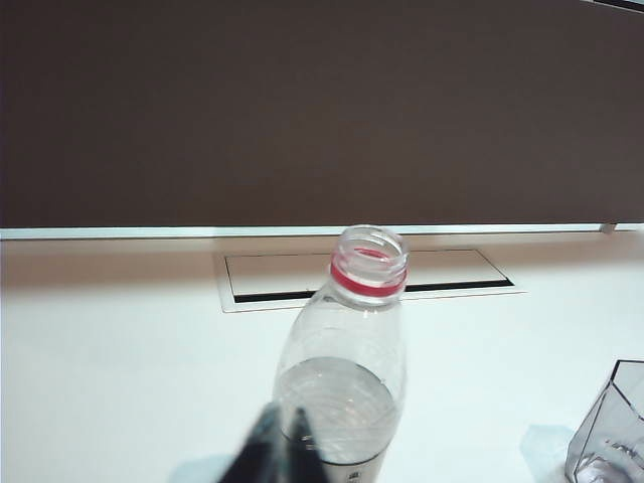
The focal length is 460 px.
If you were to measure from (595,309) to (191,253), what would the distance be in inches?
20.71

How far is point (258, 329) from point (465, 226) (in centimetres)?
41.2

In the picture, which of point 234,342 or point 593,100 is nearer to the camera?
point 234,342

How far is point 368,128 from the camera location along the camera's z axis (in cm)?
56.9

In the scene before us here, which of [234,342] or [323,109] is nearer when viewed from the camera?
[234,342]

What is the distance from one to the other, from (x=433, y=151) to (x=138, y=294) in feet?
1.340

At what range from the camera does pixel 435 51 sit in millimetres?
534

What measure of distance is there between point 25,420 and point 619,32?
0.762 metres

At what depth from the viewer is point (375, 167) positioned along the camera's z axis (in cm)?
60.8

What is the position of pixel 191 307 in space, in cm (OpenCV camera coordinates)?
(-14.6, 6.8, 48.0)

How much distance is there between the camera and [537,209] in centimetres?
74.4

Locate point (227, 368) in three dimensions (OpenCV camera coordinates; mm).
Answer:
(-93, 114, 414)

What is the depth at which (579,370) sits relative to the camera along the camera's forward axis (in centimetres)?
49.0

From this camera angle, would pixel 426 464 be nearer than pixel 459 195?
Yes

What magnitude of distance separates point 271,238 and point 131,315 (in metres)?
0.222

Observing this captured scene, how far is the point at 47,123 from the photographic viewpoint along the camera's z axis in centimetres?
46.3

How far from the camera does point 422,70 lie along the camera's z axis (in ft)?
1.785

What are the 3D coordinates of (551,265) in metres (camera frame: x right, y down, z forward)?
(0.335, 0.034, 0.695)

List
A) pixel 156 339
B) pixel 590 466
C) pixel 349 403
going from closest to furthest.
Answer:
pixel 349 403, pixel 590 466, pixel 156 339

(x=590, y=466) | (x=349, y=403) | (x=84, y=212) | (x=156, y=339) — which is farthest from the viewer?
(x=84, y=212)

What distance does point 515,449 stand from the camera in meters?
0.388

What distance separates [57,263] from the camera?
20.02 inches

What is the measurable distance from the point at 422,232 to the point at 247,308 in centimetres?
33.1
